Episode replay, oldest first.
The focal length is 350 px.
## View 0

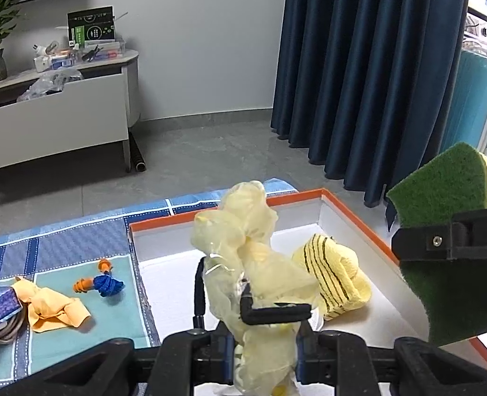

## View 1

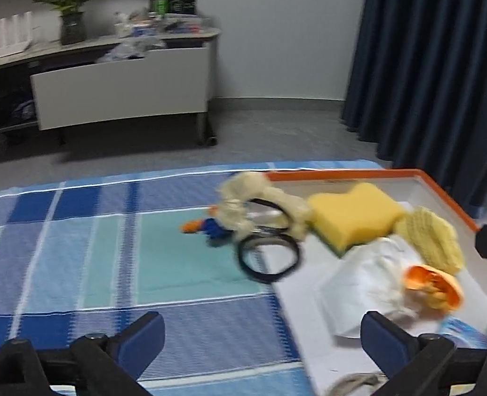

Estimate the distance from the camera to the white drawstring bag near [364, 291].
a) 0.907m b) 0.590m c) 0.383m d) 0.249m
d
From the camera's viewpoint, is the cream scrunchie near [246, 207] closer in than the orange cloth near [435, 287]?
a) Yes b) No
b
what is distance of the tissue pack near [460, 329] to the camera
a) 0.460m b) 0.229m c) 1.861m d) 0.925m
b
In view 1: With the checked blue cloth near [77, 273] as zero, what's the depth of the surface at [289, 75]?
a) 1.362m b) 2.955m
a
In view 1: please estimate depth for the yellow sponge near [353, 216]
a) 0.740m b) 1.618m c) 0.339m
c
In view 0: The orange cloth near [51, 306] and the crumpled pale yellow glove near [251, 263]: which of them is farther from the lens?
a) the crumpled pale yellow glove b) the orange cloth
b
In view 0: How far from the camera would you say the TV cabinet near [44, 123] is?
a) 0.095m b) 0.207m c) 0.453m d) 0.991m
d
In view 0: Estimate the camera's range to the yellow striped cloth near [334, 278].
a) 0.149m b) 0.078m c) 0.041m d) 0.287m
d
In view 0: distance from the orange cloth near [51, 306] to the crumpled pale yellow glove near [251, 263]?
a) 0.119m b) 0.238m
b
